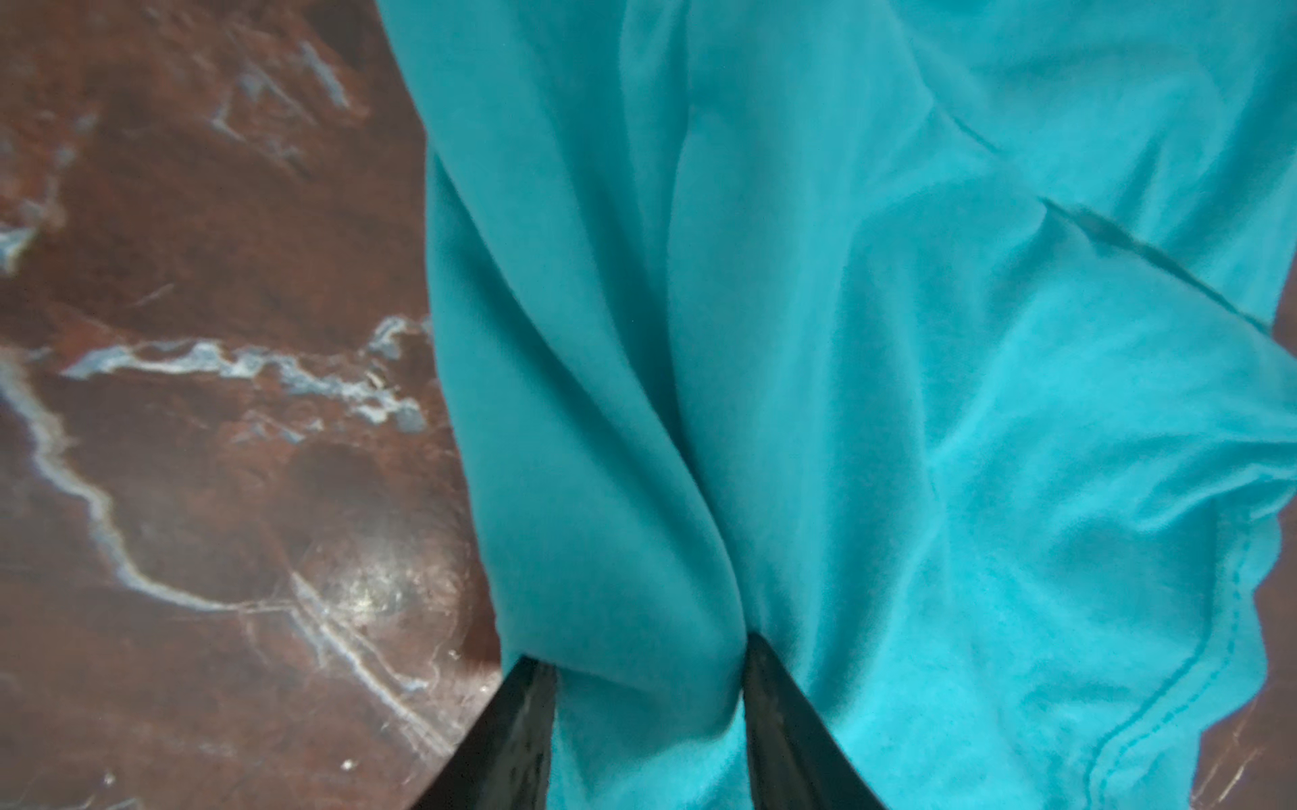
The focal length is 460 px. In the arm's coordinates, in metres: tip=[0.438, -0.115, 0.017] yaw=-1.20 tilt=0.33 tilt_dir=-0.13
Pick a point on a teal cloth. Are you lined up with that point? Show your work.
Teal cloth: pixel (858, 268)
Where the gripper would land: (639, 654)
Gap right in the picture: about 0.041 m
Gap up in the picture: about 0.075 m
Picture right, in the arm's axes = (cos(yaw), sin(yaw)) = (cos(-1.20), sin(-1.20)) = (0.362, -0.932)
Picture up, in the arm's axes = (-sin(yaw), cos(yaw)) = (0.932, 0.362)
Move = gap right * picture right + gap up * picture up = 0.041 * (0.362, -0.932) + 0.075 * (0.932, 0.362) = (0.085, -0.011) m
New position = tip + move = (0.438, -0.115) + (0.085, -0.011) = (0.523, -0.126) m
Length of the move = sqrt(0.085^2 + (-0.011)^2) = 0.086 m
Lined up (within 0.02 m)? 0.086 >= 0.02, so no
